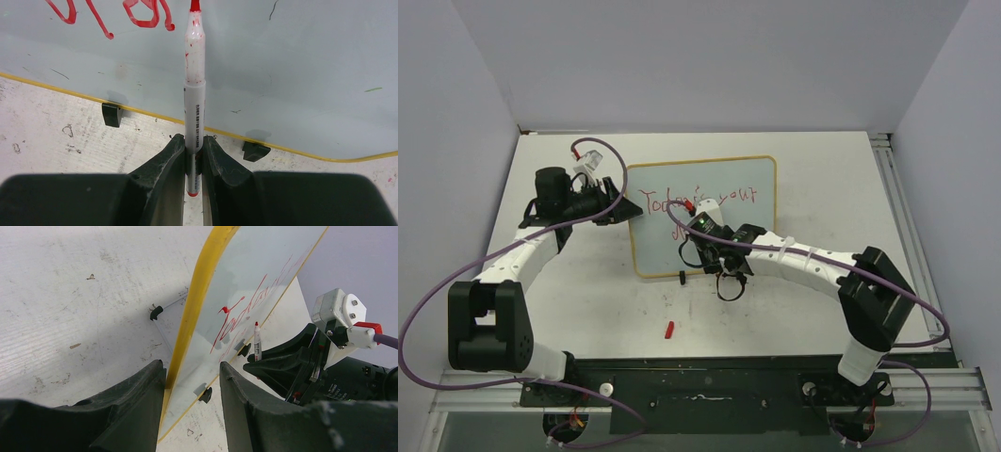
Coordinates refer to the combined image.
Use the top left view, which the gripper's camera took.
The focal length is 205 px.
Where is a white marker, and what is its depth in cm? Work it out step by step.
Position in the image: (195, 94)
Endpoints: (184, 98), (205, 98)
Span in pixels = 205 - 184 = 21 px
Actual span ~ 1.0 cm
Depth = focal length * actual span / span in pixels = 205 * 1.0 / 21 = 9.8 cm
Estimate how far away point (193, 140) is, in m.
0.112
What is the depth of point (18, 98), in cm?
20.2
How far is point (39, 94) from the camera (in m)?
0.202
